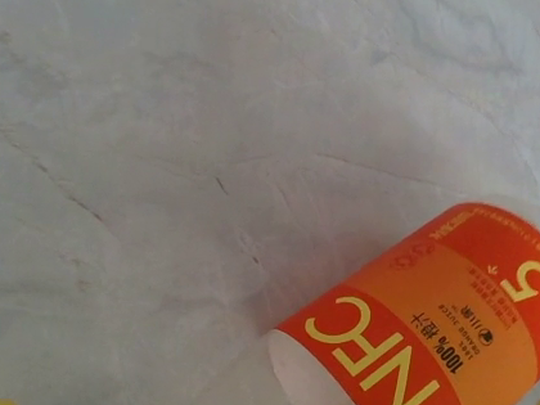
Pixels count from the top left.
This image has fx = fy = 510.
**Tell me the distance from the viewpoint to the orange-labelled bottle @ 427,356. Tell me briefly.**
It's roughly 119 millimeters from the lens.

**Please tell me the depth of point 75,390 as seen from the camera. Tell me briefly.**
139 millimeters, roughly.

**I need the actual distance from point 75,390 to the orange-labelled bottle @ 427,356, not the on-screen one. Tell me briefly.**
96 millimeters or so.

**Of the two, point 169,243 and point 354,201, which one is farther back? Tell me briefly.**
It would be point 354,201.

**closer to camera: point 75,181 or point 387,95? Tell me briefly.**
Point 75,181.

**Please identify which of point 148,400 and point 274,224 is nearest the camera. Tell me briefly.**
Point 148,400 sits closer.

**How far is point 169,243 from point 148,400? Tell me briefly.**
Close to 48 millimeters.

